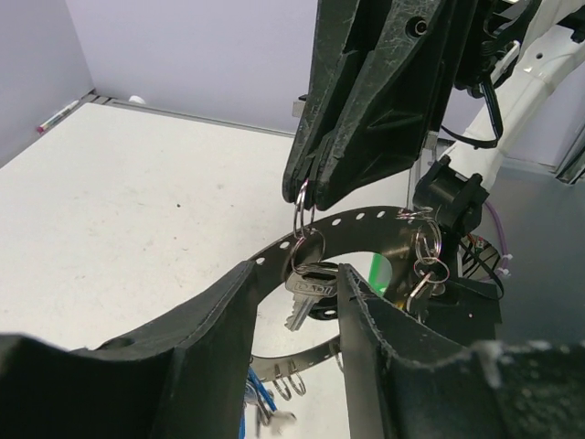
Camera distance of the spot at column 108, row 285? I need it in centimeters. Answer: 54.0
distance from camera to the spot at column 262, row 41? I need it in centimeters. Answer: 76.4
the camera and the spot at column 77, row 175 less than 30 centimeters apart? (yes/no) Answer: No
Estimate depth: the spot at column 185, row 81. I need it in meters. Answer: 0.870
